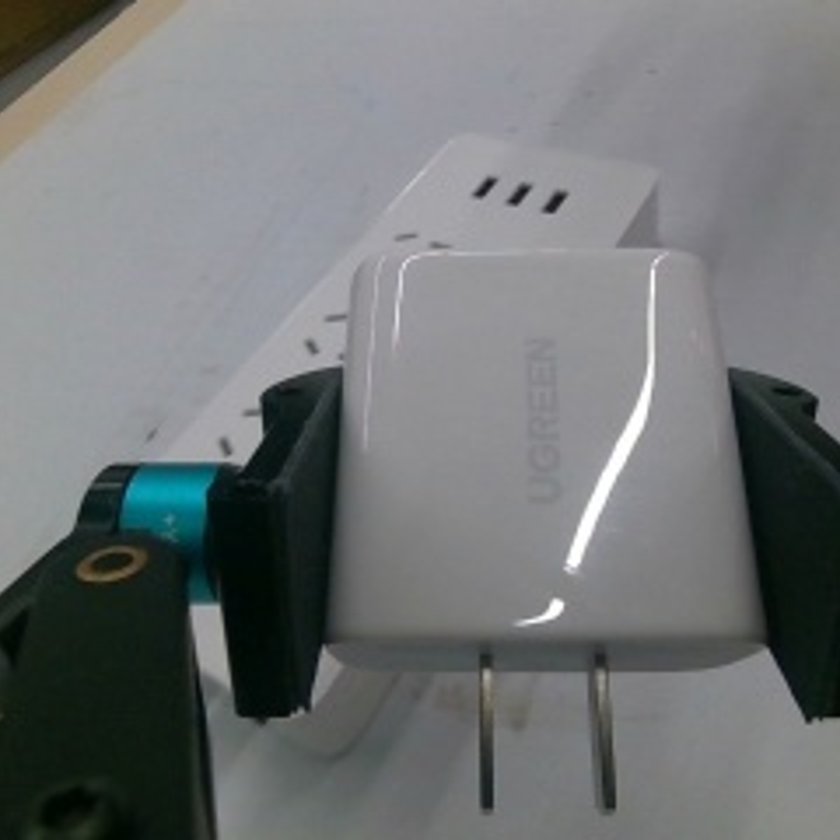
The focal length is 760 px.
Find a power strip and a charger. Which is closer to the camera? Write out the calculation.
Power strip: pixel (502, 197), depth ≈ 27.0 cm
Charger: pixel (540, 530), depth ≈ 9.1 cm
Comparison: 9.1 < 27.0
Closer: charger
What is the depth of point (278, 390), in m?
0.104
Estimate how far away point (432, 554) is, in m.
0.091
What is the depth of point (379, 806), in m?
0.180
